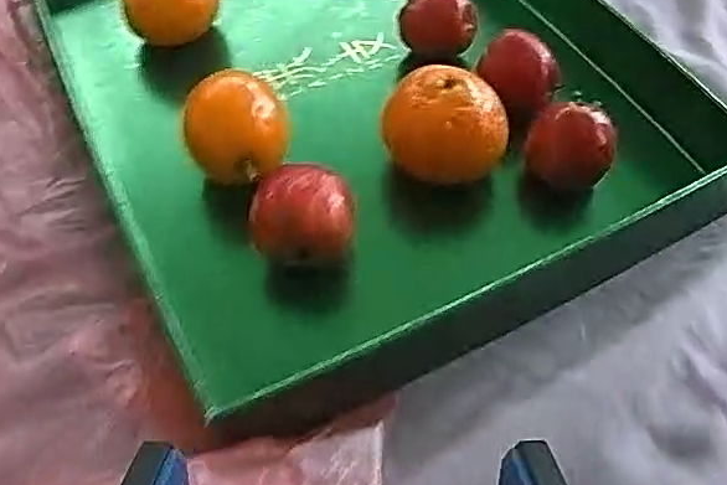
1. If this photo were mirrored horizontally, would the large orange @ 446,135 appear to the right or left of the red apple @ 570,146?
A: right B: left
A
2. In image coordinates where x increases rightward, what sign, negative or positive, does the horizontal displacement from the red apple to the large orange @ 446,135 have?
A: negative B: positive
A
